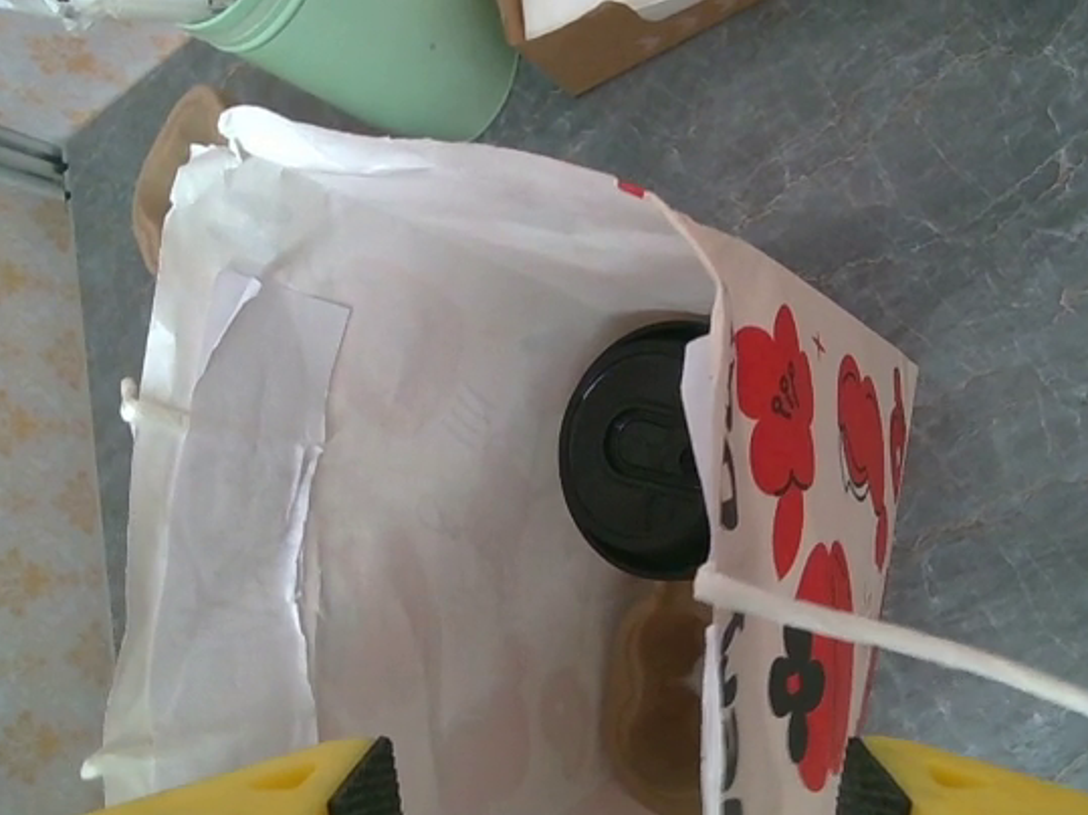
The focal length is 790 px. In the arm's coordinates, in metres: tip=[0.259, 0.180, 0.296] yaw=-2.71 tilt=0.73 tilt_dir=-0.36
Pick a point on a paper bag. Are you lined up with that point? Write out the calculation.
Paper bag: pixel (360, 561)
Spot straight below the gripper: (967, 580)
Gap right in the image ≈ -0.136 m
Gap up in the image ≈ 0.015 m
Image right, in the arm's axes = (cos(yaw), sin(yaw)) = (cos(-2.71), sin(-2.71)) = (-0.908, -0.418)
Image up, in the arm's axes = (-sin(yaw), cos(yaw)) = (0.418, -0.908)
Move = gap right × image right + gap up × image up = -0.136 × (-0.908, -0.418) + 0.015 × (0.418, -0.908) = (0.130, 0.043) m
New position = tip + move = (0.259, 0.180) + (0.130, 0.043) = (0.389, 0.223) m
Length of the move = √(0.130² + 0.043²) = 0.137 m
Lined up (within 0.02 m)? 0.137 ≥ 0.02, so no
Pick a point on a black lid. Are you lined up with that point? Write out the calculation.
Black lid: pixel (630, 481)
Spot straight below the gripper: (967, 580)
Gap right in the image ≈ -0.086 m
Gap up in the image ≈ 0.040 m
Image right, in the arm's axes = (cos(yaw), sin(yaw)) = (cos(-2.71), sin(-2.71)) = (-0.908, -0.418)
Image up, in the arm's axes = (-sin(yaw), cos(yaw)) = (0.418, -0.908)
Move = gap right × image right + gap up × image up = -0.086 × (-0.908, -0.418) + 0.040 × (0.418, -0.908) = (0.095, 0.000) m
New position = tip + move = (0.259, 0.180) + (0.095, 0.000) = (0.354, 0.180) m
Length of the move = √(0.095² + 0.000²) = 0.095 m
Lined up (within 0.02 m)? 0.095 ≥ 0.02, so no
